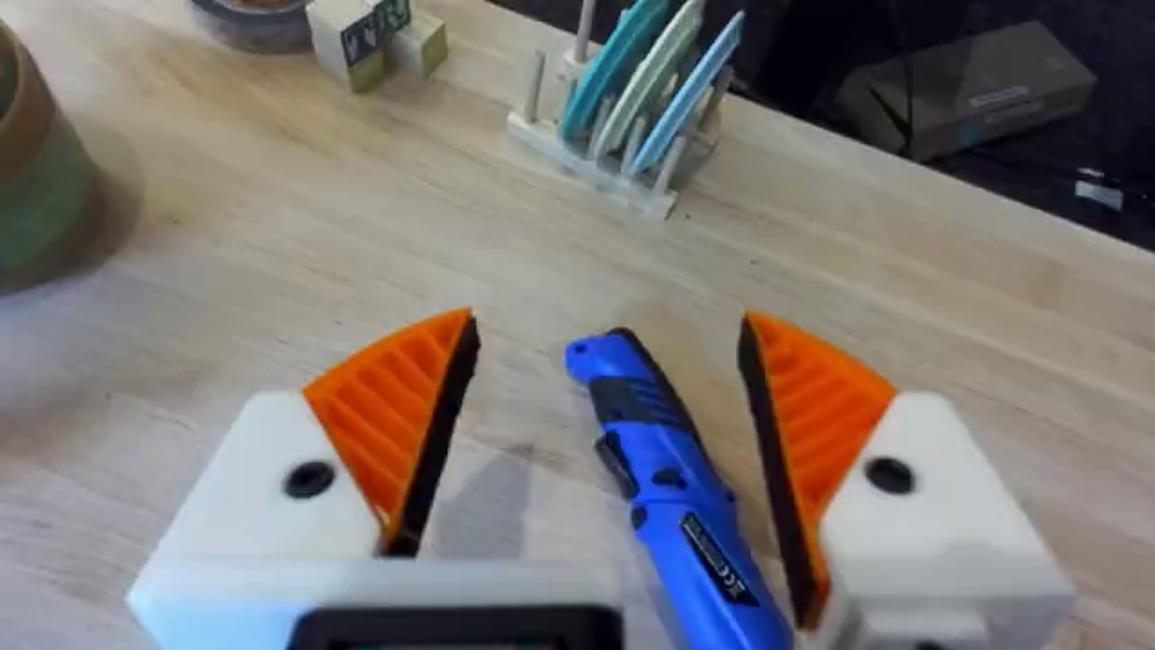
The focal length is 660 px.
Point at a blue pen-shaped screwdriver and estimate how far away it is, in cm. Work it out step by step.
Location: (652, 452)
Edge pixels: (633, 518), (719, 477)
Span in the image = √((719 − 633)² + (518 − 477)²) = 95 px
Real span ≈ 4.9 cm
Depth = focal length × real span ÷ span in the image = 660 × 4.9 ÷ 95 = 34.0 cm
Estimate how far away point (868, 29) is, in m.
1.859
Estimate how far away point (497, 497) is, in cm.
35.5
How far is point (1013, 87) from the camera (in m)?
1.664
